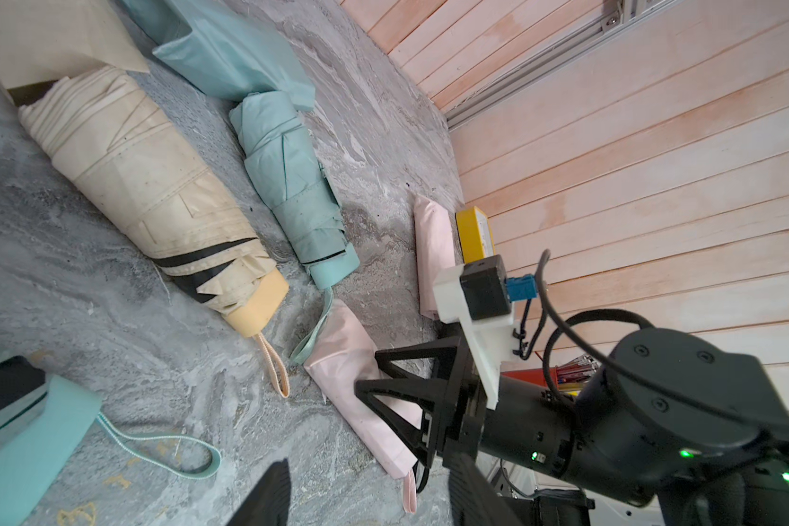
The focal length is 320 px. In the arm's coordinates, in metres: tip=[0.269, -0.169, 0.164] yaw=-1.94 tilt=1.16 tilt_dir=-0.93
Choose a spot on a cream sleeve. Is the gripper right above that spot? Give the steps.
Cream sleeve: at (37, 44)
Spot straight below the gripper: (166, 459)
Gap right in the image ~ -0.111 m
Gap up in the image ~ 0.174 m
Image right, in the arm's axes = (cos(yaw), sin(yaw)) = (cos(-1.94), sin(-1.94)) = (-0.361, -0.933)
Image up, in the arm's axes = (-sin(yaw), cos(yaw)) = (0.933, -0.361)
Move = gap right * image right + gap up * image up = -0.111 * (-0.361, -0.933) + 0.174 * (0.933, -0.361) = (0.202, 0.041) m
Target = tip + move = (0.269, -0.169) + (0.202, 0.041) = (0.471, -0.128) m
Length of the move = sqrt(0.202**2 + 0.041**2) = 0.206 m
Lined up (within 0.02 m)? 0.206 >= 0.02, so no
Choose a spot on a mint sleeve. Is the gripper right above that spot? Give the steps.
Mint sleeve: at (219, 48)
Spot straight below the gripper: (166, 459)
Gap right in the image ~ -0.042 m (measured in the arm's xy plane; from this camera angle, the point appears right of the landing spot)
Gap up in the image ~ 0.239 m
Image right, in the arm's axes = (cos(yaw), sin(yaw)) = (cos(-1.94), sin(-1.94)) = (-0.361, -0.933)
Image up, in the arm's axes = (-sin(yaw), cos(yaw)) = (0.933, -0.361)
Move = gap right * image right + gap up * image up = -0.042 * (-0.361, -0.933) + 0.239 * (0.933, -0.361) = (0.238, -0.047) m
Target = tip + move = (0.269, -0.169) + (0.238, -0.047) = (0.507, -0.216) m
Length of the move = sqrt(0.238**2 + (-0.047)**2) = 0.243 m
Lined up (within 0.02 m)? 0.243 >= 0.02, so no
